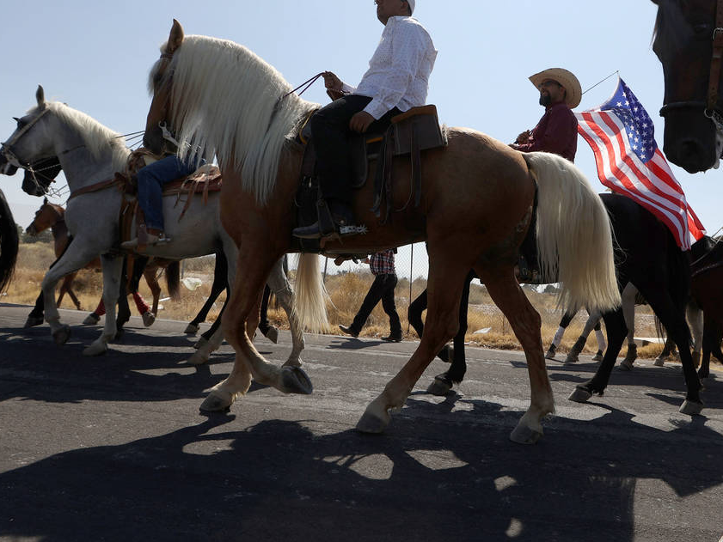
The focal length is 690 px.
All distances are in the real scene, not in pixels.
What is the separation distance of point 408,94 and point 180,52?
188 centimetres

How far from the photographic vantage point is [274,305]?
13795mm

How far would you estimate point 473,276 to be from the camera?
20.3 ft

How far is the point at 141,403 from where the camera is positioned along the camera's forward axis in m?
5.07

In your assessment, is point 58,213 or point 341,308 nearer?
point 58,213

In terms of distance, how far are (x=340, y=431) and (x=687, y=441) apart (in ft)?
8.05

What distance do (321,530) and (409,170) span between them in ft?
8.25

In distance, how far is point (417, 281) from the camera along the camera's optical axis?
28776 millimetres

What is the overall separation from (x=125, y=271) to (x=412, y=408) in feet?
19.7

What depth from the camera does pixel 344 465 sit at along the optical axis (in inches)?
148

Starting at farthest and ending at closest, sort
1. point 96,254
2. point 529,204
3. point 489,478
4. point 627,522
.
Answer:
point 96,254 → point 529,204 → point 489,478 → point 627,522

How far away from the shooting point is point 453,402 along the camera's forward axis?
19.3 ft

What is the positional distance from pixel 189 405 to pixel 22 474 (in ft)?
5.81

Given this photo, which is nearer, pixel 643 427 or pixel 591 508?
pixel 591 508

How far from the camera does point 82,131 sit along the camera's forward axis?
8.02m

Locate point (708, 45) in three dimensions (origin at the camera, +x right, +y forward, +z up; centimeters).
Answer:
(145, 280, 94)

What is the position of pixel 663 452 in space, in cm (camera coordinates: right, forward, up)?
(197, 449, -118)

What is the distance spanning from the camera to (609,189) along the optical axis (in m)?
7.29

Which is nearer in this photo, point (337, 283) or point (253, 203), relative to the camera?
point (253, 203)

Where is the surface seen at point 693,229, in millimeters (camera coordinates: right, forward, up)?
(4768, 9750, 594)

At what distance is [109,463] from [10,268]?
835 cm

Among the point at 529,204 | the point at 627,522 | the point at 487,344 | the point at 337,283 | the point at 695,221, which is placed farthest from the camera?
the point at 337,283

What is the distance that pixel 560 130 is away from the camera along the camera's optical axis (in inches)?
241
